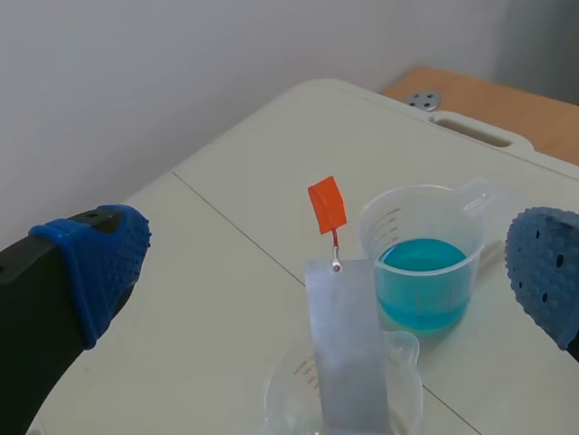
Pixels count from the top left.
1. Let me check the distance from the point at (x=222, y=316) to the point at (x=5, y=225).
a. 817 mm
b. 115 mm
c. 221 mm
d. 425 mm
d
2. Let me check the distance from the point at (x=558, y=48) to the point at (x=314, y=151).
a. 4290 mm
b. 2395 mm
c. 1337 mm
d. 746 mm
c
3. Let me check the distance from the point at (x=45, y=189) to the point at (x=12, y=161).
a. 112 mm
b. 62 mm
b
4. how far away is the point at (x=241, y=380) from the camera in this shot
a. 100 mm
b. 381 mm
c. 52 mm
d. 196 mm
b
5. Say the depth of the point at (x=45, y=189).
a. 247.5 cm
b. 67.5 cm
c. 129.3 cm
b
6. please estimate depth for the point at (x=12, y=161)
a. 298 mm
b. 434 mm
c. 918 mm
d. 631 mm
d
